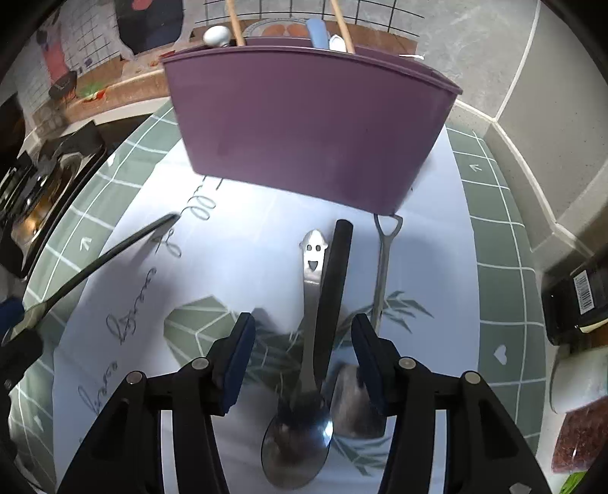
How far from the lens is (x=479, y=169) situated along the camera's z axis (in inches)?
7.58

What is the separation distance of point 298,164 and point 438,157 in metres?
0.169

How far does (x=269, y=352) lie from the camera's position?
12.0 centimetres

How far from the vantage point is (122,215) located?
0.159 meters

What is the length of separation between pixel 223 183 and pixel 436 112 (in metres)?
0.160

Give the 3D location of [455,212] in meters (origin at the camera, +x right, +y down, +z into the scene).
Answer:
(0.135, -0.040, 0.174)

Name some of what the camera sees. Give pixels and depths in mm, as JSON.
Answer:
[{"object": "black-handled utensil", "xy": [334, 293], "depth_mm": 136}, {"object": "shovel-handled spoon", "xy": [382, 281], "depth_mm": 144}, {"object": "smiley-handled spoon", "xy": [310, 304], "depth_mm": 135}]

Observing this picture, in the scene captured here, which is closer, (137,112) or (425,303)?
(425,303)

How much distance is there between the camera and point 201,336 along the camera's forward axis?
0.398 feet

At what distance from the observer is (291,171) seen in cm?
15.5

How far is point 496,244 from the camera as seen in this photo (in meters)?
0.153

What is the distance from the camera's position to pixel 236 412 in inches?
4.03

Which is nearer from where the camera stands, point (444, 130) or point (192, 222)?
point (192, 222)

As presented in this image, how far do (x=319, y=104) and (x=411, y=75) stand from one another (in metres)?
0.052

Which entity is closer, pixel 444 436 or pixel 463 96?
pixel 444 436

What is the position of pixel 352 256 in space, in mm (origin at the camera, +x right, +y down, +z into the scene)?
(33, -1, 151)

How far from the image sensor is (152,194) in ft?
0.556

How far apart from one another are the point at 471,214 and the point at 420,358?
0.141 meters
